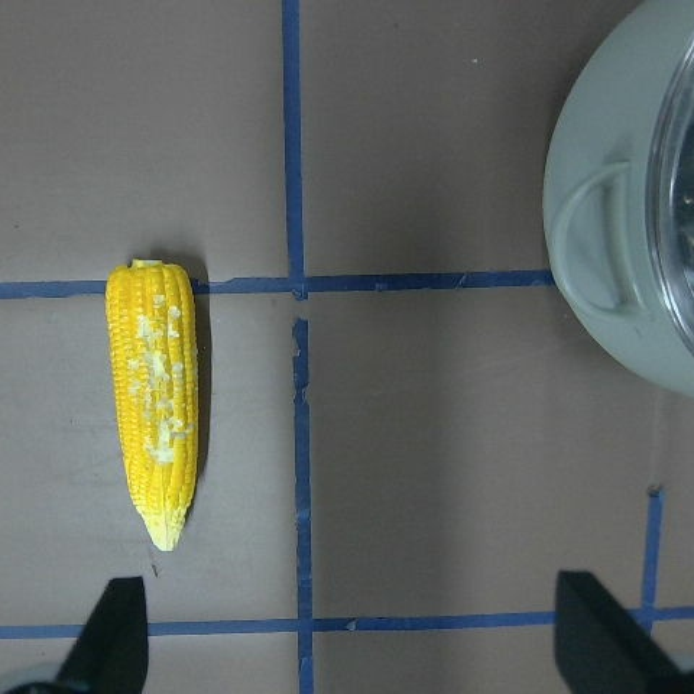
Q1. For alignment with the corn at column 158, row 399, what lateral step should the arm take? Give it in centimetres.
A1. Left: 9.3 centimetres.

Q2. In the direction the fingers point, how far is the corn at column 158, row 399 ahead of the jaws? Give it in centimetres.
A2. 23.4 centimetres.

